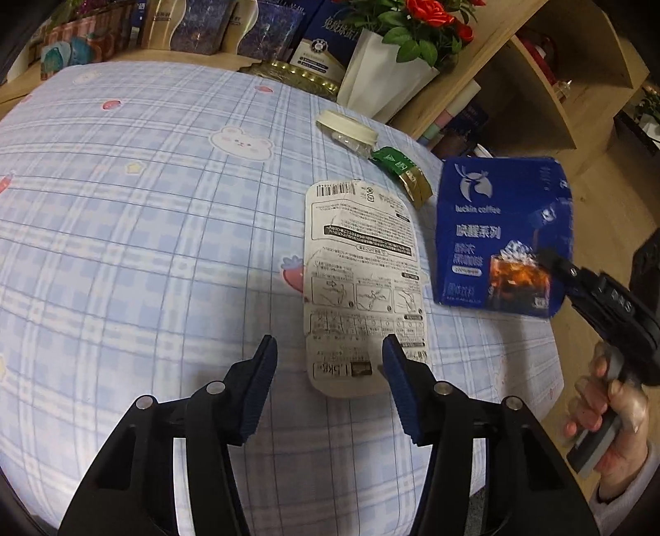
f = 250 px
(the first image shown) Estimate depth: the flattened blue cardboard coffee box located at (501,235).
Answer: I'd estimate 193 millimetres.
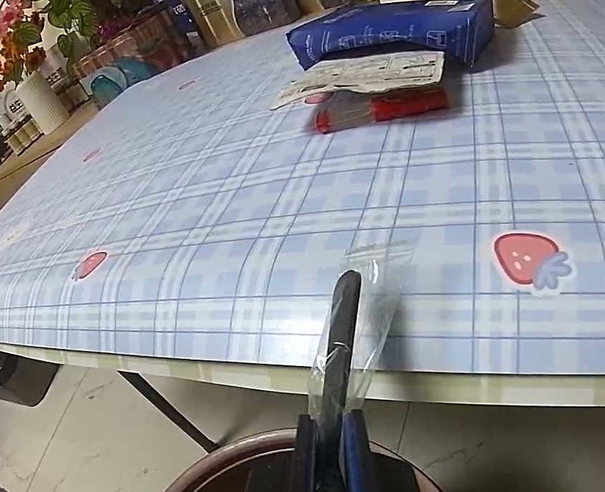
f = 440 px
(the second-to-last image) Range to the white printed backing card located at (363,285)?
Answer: Looks like 170 millimetres.
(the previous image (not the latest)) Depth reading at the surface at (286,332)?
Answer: About 154 millimetres.
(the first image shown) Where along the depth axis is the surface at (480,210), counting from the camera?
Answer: Maybe 206 millimetres.
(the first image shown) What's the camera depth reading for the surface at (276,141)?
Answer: Its depth is about 244 millimetres.
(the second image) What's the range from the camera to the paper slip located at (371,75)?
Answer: The paper slip located at (371,75) sits about 273 millimetres away.
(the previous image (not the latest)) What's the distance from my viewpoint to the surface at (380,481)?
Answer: Depth: 127 millimetres.
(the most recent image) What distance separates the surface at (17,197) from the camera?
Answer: The surface at (17,197) sits about 559 millimetres away.
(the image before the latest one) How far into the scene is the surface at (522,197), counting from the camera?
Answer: 173 millimetres or so.
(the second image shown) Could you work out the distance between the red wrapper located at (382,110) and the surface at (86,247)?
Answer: It comes to 226 millimetres.
